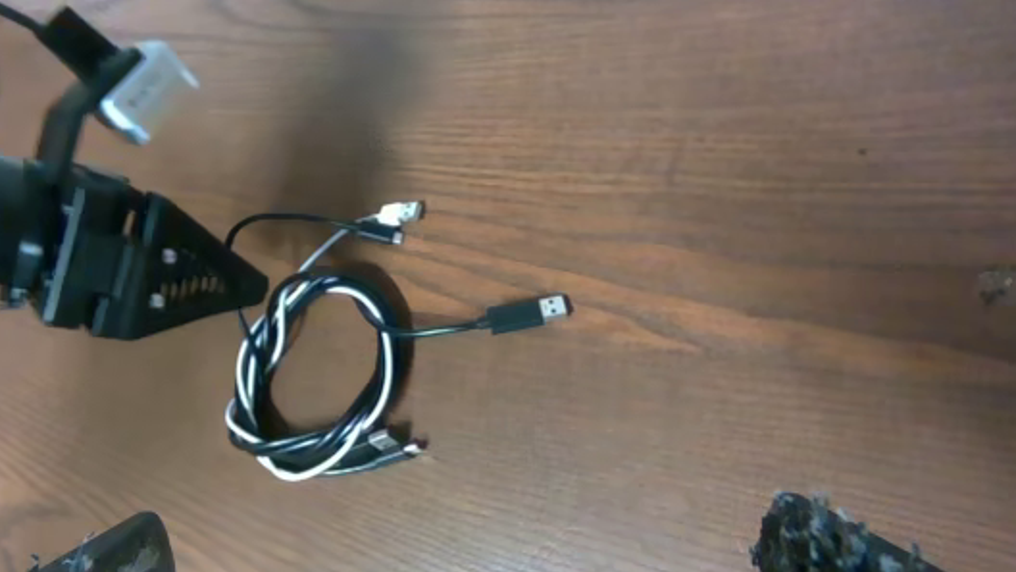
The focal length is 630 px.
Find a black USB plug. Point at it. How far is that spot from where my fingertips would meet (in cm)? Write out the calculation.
Where the fingertips would meet: at (447, 571), depth ≈ 9.5 cm
Black USB plug: at (524, 314), depth ≈ 32.6 cm
Ahead = object depth - fingertip depth = 32.6 - 9.5 = 23.1 cm
Right of the fingertips ≈ 4.0 cm
Down from the fingertips ≈ -4.9 cm
Straight-line distance = sqrt(ahead^2 + right^2 + down^2) = sqrt(23.1^2 + 4.0^2 + (-4.9)^2) = 24.0 cm
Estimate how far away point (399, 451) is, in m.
0.33
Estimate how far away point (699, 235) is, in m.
0.30
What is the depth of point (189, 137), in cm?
49.8
